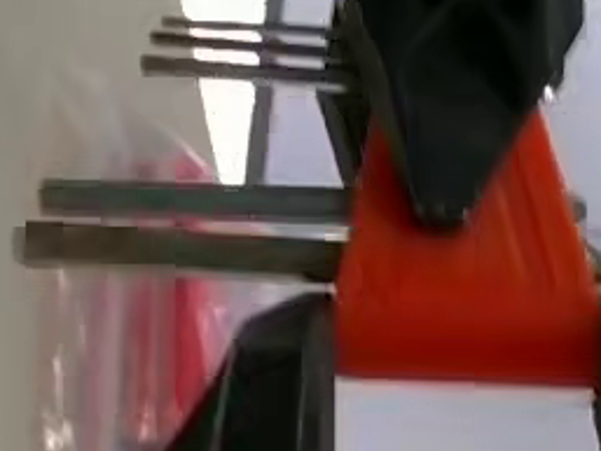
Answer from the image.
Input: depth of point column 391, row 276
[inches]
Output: Maybe 3.8 in.
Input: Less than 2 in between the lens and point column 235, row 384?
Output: no
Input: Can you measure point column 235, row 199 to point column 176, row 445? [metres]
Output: That's roughly 0.047 m.
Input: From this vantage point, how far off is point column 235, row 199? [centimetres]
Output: Close to 11.5 cm.
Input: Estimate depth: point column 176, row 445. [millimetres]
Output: Roughly 72 mm.
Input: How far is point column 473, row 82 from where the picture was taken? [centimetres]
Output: 10.5 cm from the camera.
